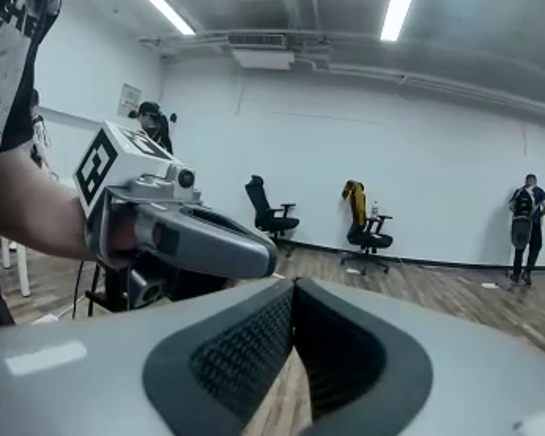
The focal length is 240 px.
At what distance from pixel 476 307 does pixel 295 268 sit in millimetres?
2617

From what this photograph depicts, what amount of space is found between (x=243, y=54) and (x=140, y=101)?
221.9 cm

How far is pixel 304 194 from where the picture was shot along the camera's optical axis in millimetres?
3833

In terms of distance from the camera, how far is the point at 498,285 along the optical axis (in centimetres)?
309.3

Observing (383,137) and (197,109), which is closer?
(383,137)

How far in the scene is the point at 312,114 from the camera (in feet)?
12.160

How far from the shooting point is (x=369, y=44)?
2.805 metres

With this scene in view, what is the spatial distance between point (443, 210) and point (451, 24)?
283.5 cm

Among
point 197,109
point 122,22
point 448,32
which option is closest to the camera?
point 448,32

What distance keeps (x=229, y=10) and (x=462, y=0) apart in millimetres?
3152

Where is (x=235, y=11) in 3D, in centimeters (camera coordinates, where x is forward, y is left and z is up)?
(252.7, 60.5, 281.6)

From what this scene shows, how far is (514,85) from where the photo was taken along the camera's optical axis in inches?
98.81

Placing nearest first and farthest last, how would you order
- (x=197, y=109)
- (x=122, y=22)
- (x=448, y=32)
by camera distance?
(x=448, y=32)
(x=122, y=22)
(x=197, y=109)

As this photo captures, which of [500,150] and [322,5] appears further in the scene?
[500,150]

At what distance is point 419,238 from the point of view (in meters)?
3.414

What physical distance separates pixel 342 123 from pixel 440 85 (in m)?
1.838

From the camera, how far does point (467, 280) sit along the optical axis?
10.969 feet

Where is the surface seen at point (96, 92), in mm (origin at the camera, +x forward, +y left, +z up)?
(3041, 2892, 1834)

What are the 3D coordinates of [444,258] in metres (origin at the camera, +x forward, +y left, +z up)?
(3.332, -2.728, -0.786)

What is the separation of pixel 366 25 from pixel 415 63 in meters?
1.159

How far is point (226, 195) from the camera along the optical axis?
419.7cm

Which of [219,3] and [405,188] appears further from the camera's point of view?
[405,188]

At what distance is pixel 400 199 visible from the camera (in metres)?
3.443
